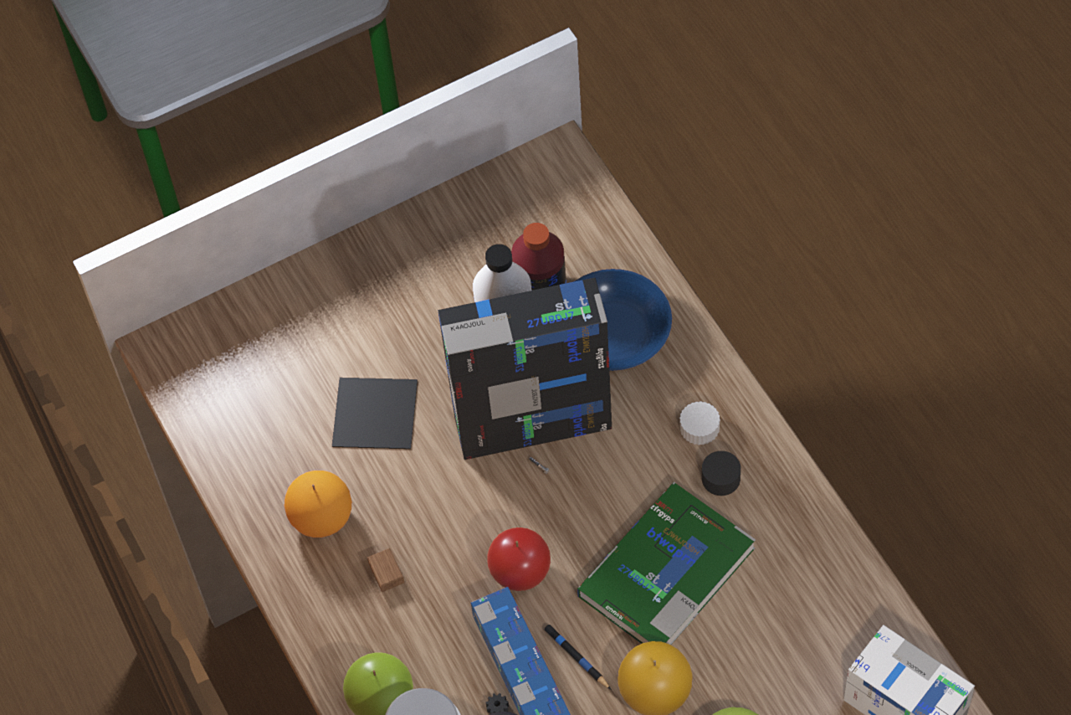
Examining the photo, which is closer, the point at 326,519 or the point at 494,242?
the point at 326,519

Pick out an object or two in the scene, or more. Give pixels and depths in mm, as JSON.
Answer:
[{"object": "pen", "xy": [576, 655], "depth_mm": 2745}]

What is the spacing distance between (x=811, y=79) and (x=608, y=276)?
4.230ft

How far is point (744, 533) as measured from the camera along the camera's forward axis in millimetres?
2797

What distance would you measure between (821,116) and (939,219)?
274 mm

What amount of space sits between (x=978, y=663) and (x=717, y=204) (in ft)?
2.894

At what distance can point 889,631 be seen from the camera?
8.726 feet

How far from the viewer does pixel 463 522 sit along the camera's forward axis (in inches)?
112.03

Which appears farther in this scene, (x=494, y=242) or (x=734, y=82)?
(x=734, y=82)

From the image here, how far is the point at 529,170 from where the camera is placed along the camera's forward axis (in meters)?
3.091

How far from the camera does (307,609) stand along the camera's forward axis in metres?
2.800

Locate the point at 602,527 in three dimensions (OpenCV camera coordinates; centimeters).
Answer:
(7.7, 19.3, 283.4)

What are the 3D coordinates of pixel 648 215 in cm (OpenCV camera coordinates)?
(18.2, -22.9, 403.0)

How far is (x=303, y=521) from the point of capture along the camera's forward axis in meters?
2.797

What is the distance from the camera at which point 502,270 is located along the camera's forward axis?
2777 mm

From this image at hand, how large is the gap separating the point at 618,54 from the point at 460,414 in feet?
5.033

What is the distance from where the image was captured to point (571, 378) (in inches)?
109.37

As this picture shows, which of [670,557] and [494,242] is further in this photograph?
[494,242]
